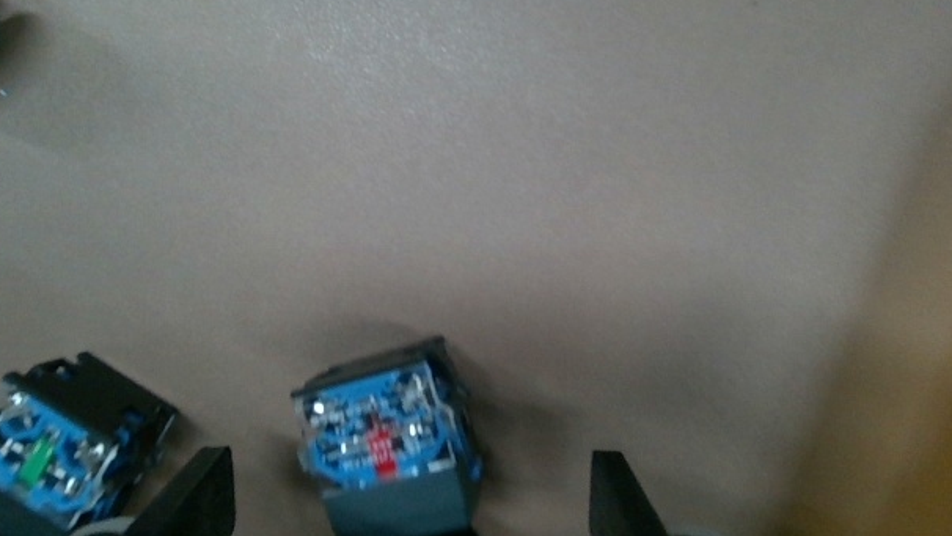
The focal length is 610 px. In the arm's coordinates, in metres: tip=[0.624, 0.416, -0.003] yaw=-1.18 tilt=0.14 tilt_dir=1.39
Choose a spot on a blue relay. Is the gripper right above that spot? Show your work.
Blue relay: pixel (388, 453)
Going straight down, the gripper lands at: (418, 464)
Error right in the image ≈ -0.001 m
Error up in the image ≈ 0.014 m
Image right, in the arm's axes = (cos(yaw), sin(yaw)) = (cos(-1.18), sin(-1.18)) = (0.381, -0.925)
Image up, in the arm's axes = (-sin(yaw), cos(yaw)) = (0.925, 0.381)
Move = error right * image right + error up * image up = -0.001 * (0.381, -0.925) + 0.014 * (0.925, 0.381) = (0.013, 0.006) m
New position = tip + move = (0.624, 0.416) + (0.013, 0.006) = (0.637, 0.422) m
Distance to move = sqrt(0.013^2 + 0.006^2) = 0.014 m
Lined up (within 0.02 m)? 0.014 < 0.02, so yes
